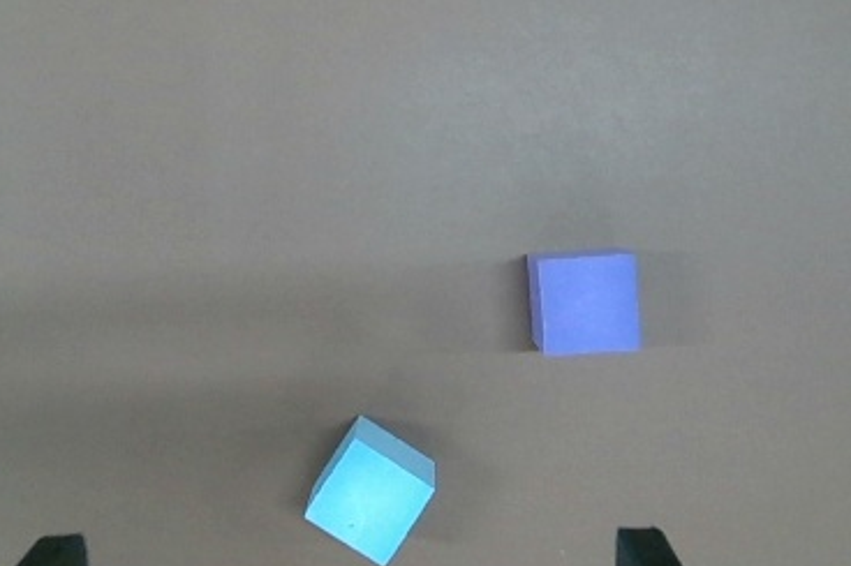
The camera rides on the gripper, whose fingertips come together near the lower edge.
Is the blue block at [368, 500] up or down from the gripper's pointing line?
It's down.
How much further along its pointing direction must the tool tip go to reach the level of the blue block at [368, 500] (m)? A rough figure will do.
Looks like 0.37 metres.
